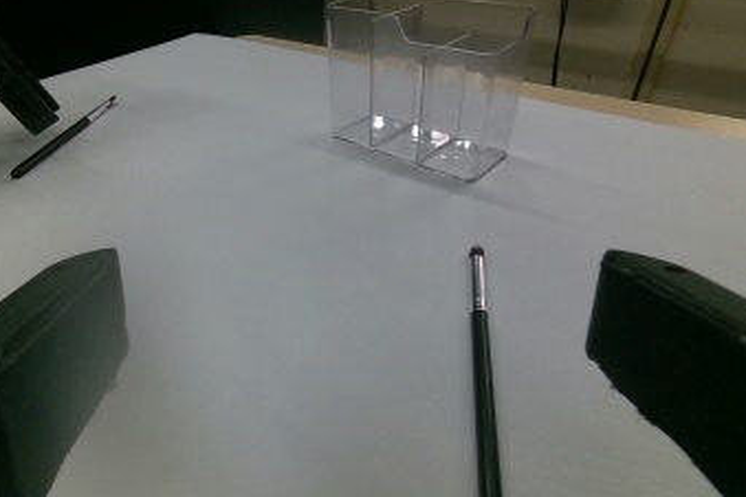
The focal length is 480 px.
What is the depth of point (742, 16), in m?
1.107
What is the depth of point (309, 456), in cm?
17.4
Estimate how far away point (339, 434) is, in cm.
18.0
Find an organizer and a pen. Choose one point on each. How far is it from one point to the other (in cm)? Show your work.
Organizer: at (428, 51), depth ≈ 29.2 cm
Pen: at (67, 135), depth ≈ 41.3 cm
Difference across the image ≈ 28.5 cm
Depth difference = 41.3 − 29.2 = 12.1 cm
Straight-line distance = √(difference across the image² + depth difference²) = √(28.5² + 12.1²) = 31.0 cm
